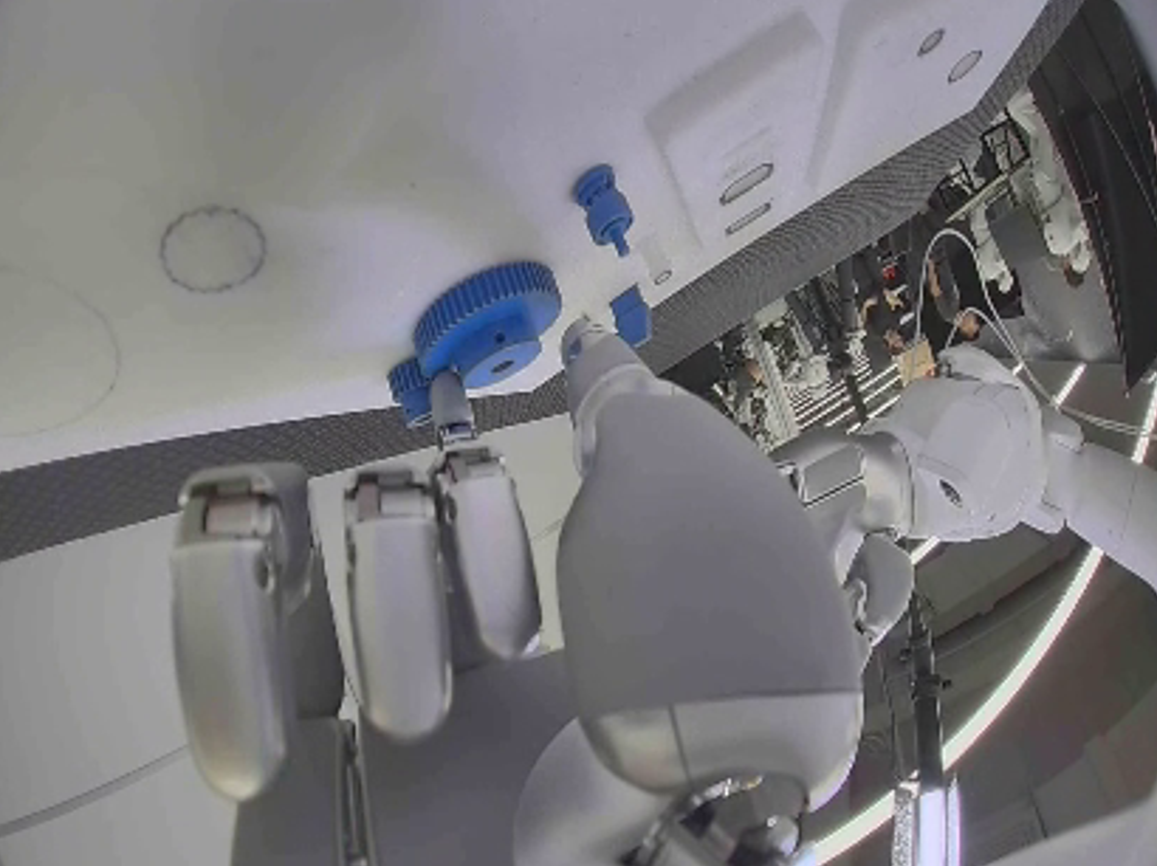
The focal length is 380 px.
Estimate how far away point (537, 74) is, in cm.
6.7
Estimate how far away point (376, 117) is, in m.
0.059
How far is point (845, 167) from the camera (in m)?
0.154
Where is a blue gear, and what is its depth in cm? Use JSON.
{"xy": [489, 325], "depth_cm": 14.0}
